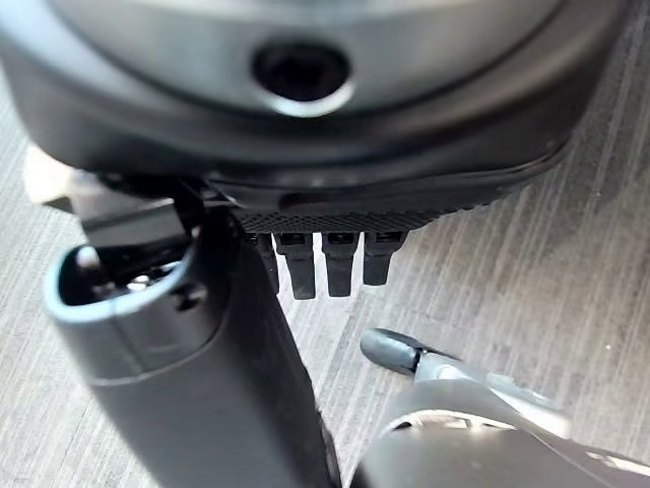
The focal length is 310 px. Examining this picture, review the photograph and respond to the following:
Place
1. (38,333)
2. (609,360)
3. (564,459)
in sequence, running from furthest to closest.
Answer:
(38,333) > (609,360) > (564,459)

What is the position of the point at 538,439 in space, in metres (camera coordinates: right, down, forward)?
(0.081, 0.069, 0.115)

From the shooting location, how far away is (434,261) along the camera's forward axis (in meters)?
0.568

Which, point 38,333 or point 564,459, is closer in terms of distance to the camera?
point 564,459

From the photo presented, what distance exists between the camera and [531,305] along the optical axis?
1.728ft

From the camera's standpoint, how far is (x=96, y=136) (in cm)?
4.6

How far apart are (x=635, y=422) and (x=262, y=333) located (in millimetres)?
686

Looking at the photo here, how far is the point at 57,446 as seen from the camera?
66.9 centimetres

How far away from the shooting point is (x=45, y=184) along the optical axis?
0.053m

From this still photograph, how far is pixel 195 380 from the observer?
0.191 ft

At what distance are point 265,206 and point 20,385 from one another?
1.012 meters

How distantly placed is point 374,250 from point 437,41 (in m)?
0.110

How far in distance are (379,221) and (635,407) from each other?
0.651 m

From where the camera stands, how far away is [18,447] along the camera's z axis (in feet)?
2.269

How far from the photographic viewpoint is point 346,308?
0.585 m

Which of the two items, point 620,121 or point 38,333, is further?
point 38,333

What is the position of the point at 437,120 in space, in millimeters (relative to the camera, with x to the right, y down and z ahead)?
(19, -22, 51)

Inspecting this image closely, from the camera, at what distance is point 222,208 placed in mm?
68

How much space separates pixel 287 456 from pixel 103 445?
2.660ft

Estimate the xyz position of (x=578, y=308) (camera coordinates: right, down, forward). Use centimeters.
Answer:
(42.5, 8.9, 51.3)

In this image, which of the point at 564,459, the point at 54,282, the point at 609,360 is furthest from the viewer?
the point at 609,360

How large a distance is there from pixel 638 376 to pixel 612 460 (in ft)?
1.797

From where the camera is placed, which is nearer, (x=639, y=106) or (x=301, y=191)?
(x=301, y=191)
